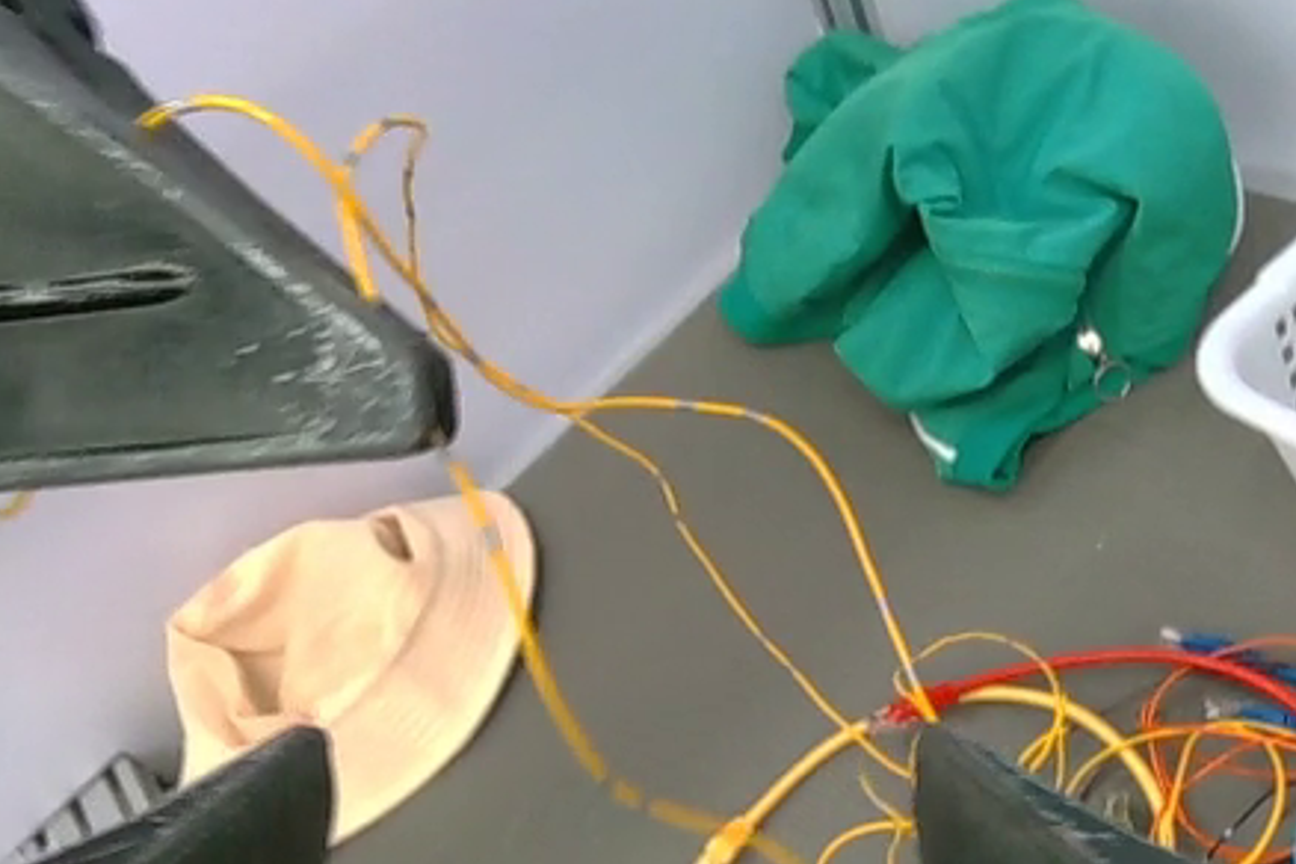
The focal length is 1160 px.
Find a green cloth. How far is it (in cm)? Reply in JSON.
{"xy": [1010, 184], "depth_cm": 55.8}
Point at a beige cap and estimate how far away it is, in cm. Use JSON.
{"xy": [365, 628], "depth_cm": 68.0}
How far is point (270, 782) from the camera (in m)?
0.121
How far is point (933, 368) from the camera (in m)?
0.584
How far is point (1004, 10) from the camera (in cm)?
60.1
